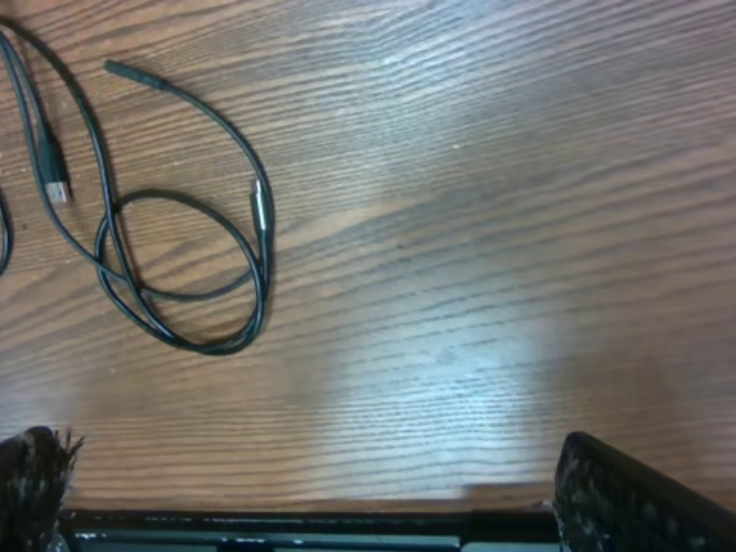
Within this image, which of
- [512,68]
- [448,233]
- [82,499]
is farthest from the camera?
[82,499]

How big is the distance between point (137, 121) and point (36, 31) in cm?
7.9

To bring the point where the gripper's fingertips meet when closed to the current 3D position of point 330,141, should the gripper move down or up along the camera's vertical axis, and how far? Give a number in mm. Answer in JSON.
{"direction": "up", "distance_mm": 106}

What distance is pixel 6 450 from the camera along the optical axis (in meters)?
0.072

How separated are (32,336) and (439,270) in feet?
0.972

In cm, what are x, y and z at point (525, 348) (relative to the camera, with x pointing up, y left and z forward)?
(-4.0, -8.6, 28.5)

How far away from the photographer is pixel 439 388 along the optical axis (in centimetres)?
30.1

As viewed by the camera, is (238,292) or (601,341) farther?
(238,292)

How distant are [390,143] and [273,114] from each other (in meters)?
0.065

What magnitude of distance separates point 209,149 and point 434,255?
14.0cm

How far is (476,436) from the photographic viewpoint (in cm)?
30.7

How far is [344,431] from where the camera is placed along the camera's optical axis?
12.70 inches

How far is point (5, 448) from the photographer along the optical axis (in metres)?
0.073

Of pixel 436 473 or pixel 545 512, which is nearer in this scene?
pixel 545 512

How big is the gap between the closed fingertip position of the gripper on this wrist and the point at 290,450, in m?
0.258

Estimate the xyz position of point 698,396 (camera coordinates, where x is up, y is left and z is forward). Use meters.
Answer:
(-0.063, -0.172, 0.277)

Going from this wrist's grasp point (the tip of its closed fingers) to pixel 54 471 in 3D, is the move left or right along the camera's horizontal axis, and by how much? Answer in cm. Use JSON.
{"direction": "left", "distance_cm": 4.7}

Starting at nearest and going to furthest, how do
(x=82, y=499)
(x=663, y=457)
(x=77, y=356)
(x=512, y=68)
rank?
(x=512, y=68) → (x=663, y=457) → (x=77, y=356) → (x=82, y=499)

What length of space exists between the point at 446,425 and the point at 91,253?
0.821 feet

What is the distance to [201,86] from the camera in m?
0.265

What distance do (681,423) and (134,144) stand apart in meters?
0.344

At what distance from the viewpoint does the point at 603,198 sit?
253 mm

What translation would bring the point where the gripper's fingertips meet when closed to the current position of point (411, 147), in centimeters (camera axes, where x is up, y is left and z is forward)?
(10.0, -3.2, 16.5)

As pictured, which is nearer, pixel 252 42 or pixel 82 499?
pixel 252 42

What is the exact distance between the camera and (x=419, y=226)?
10.69 inches

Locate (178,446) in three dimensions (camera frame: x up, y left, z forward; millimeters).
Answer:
(-125, 138, 351)

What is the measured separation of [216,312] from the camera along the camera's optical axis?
30.9 cm
